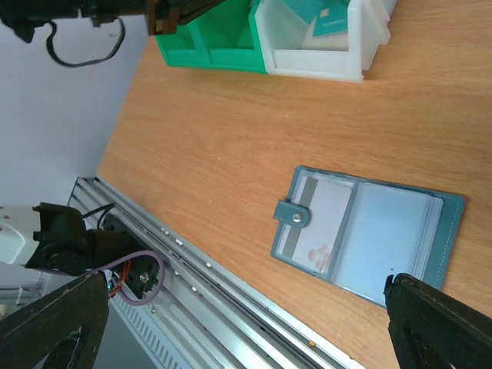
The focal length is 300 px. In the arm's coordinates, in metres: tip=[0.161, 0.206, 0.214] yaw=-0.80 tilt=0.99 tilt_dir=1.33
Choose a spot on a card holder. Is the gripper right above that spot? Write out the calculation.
Card holder: at (350, 231)
Where the gripper would land: (403, 288)
Gap right in the picture ≈ -0.034 m
Gap up in the picture ≈ 0.050 m
Picture right, in the arm's axes = (cos(yaw), sin(yaw)) = (cos(-0.80), sin(-0.80)) = (0.697, -0.717)
Picture up, in the arm's axes = (-sin(yaw), cos(yaw)) = (0.717, 0.697)
Move = gap right × picture right + gap up × picture up = -0.034 × (0.697, -0.717) + 0.050 × (0.717, 0.697) = (0.012, 0.059) m
New position = tip + move = (0.161, 0.206) + (0.012, 0.059) = (0.173, 0.265) m
Length of the move = √(0.012² + 0.059²) = 0.060 m
Lined up (within 0.02 m)? 0.060 ≥ 0.02, so no
